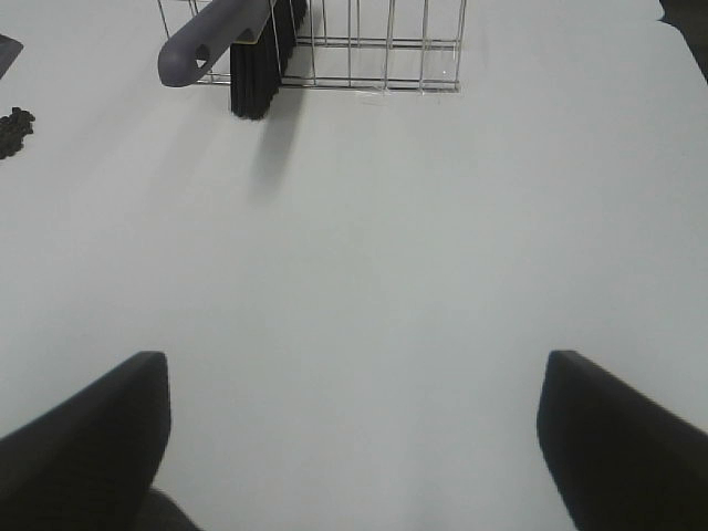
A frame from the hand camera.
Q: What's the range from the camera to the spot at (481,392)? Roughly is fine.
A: It's 36 cm away.
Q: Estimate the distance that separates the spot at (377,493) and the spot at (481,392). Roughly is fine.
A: That's roughly 9 cm.
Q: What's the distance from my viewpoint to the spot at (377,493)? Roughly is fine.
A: 32 cm from the camera.
